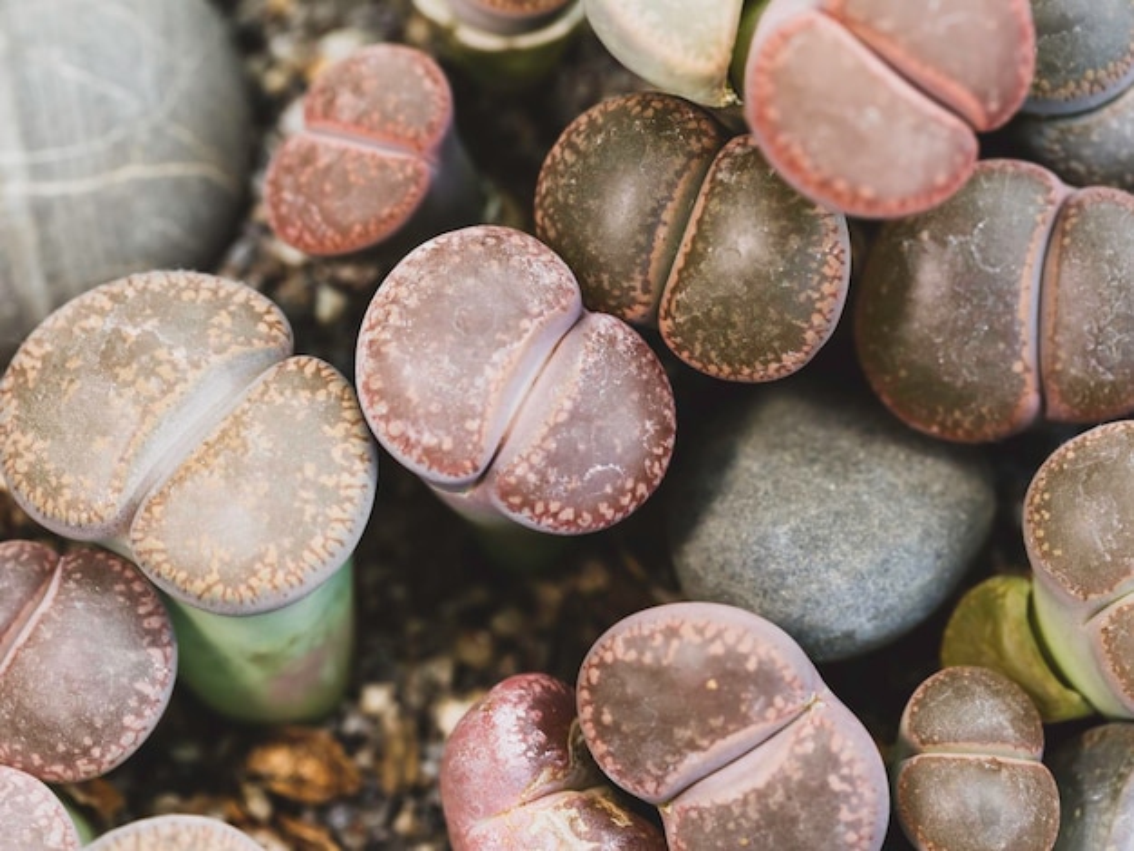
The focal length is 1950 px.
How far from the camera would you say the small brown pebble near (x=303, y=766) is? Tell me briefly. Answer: Estimated at 16.4 cm.
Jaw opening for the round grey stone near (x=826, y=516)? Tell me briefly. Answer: It's about 2.5 cm across.
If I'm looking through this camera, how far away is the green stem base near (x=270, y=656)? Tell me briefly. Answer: It's roughly 15.3 cm from the lens.
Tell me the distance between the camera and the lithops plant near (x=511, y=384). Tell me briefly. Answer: 13.8 cm, roughly.
